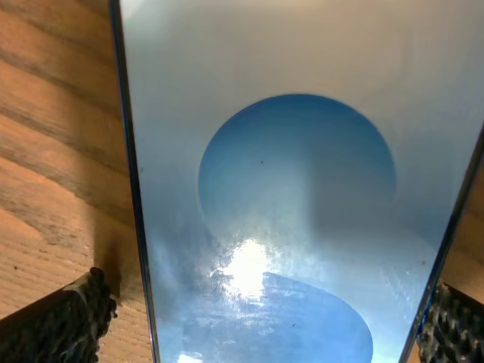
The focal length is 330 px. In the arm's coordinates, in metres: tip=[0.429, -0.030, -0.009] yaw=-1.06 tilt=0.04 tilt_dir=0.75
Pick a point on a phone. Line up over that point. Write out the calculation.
Phone: at (313, 105)
Where the gripper would land: (259, 297)
Gap right in the picture ≈ 0.012 m
Gap up in the picture ≈ 0.055 m
Picture right, in the arm's axes = (cos(yaw), sin(yaw)) = (cos(-1.06), sin(-1.06)) = (0.489, -0.872)
Picture up, in the arm's axes = (-sin(yaw), cos(yaw)) = (0.872, 0.489)
Move = gap right * picture right + gap up * picture up = 0.012 * (0.489, -0.872) + 0.055 * (0.872, 0.489) = (0.054, 0.016) m
Target = tip + move = (0.429, -0.030) + (0.054, 0.016) = (0.483, -0.014) m
Length of the move = sqrt(0.054^2 + 0.016^2) = 0.056 m
Lined up already (within 0.02 m)? 0.056 >= 0.02, so no
